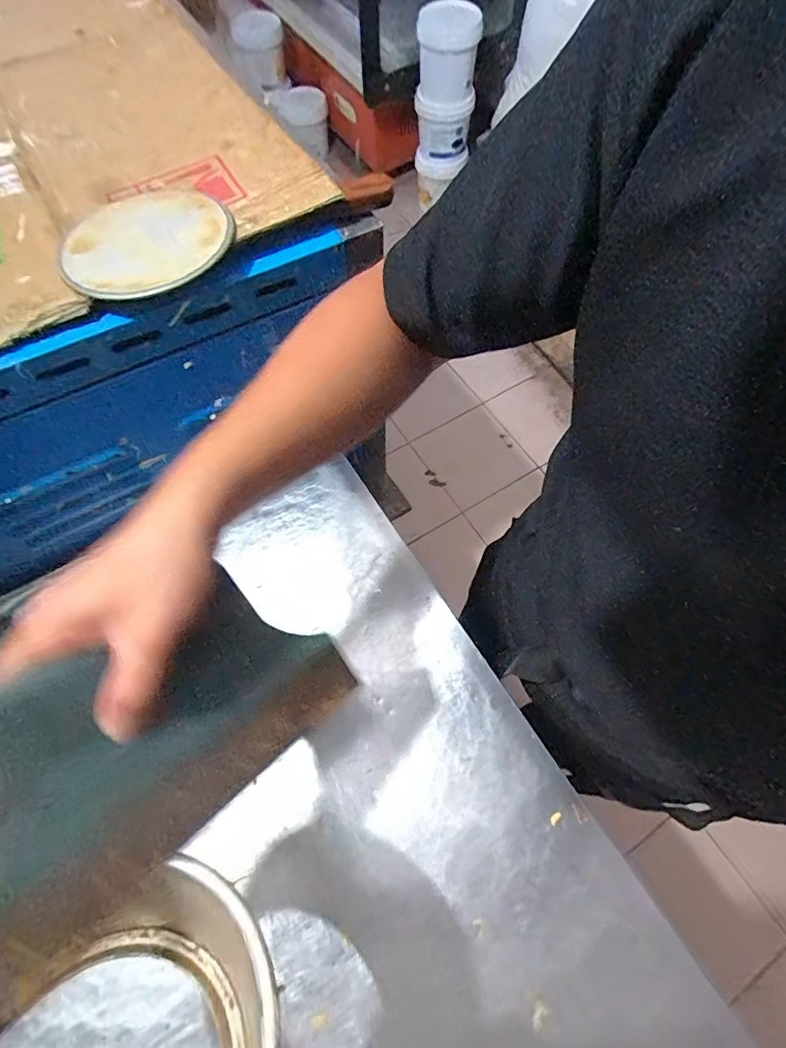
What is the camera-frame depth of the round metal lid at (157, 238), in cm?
37.8
